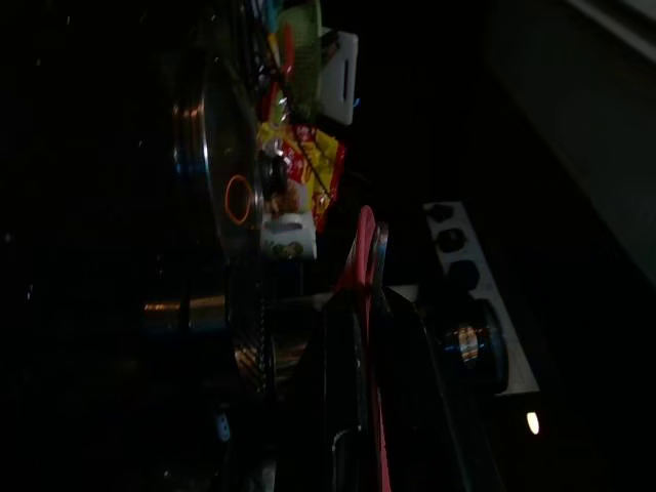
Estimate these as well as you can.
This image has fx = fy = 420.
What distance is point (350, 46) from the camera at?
Estimated at 85.3 centimeters.
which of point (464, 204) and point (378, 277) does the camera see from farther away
Point (464, 204) is deeper.
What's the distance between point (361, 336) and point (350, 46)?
My estimate is 87.2 centimeters.
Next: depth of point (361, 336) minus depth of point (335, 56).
Approximately -78.7 centimeters.
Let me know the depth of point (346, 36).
That's 84.7 centimeters.
